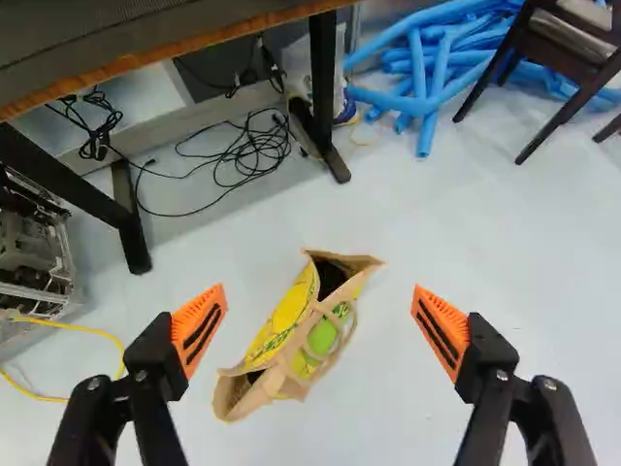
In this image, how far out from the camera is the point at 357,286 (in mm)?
570

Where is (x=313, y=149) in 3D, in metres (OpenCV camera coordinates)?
(-0.026, -0.441, 1.083)

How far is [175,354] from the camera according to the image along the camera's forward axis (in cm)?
11.5

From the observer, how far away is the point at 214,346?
772mm

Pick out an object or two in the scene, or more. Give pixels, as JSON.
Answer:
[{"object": "bag", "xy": [288, 325]}]

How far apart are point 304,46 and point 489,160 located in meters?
0.938

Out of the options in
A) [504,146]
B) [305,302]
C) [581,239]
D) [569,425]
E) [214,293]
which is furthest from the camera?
[504,146]

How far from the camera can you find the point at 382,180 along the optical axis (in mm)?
1022

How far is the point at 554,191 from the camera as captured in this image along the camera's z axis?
3.271ft

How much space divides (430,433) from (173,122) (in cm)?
153.7

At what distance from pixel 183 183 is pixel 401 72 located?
124.2cm

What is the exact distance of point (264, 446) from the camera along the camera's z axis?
0.666m

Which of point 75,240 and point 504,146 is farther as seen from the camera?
point 504,146

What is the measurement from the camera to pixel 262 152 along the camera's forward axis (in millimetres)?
1082

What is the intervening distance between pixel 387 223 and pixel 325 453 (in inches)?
30.93

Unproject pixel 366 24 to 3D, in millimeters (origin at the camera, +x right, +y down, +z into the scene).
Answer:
(228, -1062, 1103)

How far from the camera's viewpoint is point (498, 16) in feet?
4.230

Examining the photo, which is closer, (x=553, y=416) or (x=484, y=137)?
(x=553, y=416)
